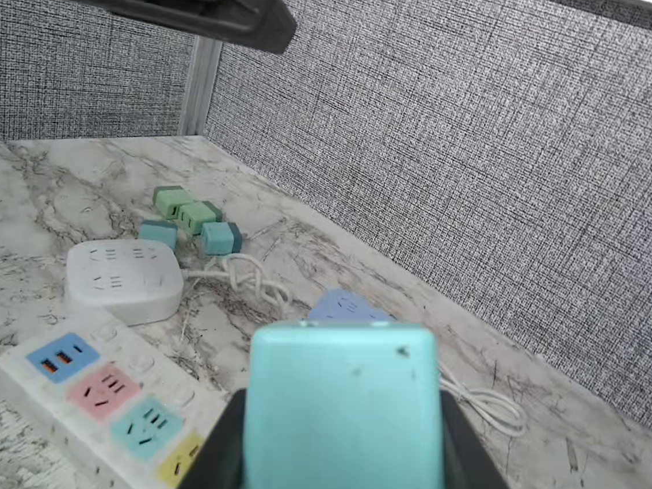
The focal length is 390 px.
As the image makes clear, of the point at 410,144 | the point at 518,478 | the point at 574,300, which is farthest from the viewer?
the point at 410,144

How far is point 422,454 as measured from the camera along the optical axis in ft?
0.25

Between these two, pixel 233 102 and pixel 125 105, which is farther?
pixel 233 102

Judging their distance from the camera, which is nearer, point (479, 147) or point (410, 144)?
point (479, 147)

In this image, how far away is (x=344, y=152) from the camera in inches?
27.65

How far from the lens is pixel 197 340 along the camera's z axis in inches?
16.42

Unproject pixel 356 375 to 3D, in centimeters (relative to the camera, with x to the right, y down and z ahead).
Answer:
(0.6, 2.4, 8.0)

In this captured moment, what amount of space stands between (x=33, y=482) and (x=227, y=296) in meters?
0.23

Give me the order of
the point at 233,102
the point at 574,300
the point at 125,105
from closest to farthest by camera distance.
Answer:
1. the point at 574,300
2. the point at 125,105
3. the point at 233,102

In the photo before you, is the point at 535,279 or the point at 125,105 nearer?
the point at 535,279

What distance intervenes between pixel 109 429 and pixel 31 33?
0.64m

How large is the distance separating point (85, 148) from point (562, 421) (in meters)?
0.81

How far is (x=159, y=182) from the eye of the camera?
0.66 metres

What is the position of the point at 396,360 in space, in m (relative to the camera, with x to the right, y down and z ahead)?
(0.015, 0.021, 0.080)

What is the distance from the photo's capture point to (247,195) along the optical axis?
73.5 cm

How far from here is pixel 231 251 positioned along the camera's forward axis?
0.55 metres

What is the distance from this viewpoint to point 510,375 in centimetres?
52.4

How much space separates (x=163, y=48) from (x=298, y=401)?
0.88 m

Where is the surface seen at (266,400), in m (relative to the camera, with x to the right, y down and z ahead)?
(-0.011, 0.028, 0.080)

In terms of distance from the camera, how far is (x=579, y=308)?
1.723ft

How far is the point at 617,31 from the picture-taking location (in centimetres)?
43.8

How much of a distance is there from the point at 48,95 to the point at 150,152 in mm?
176

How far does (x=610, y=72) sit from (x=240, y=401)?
1.892 ft
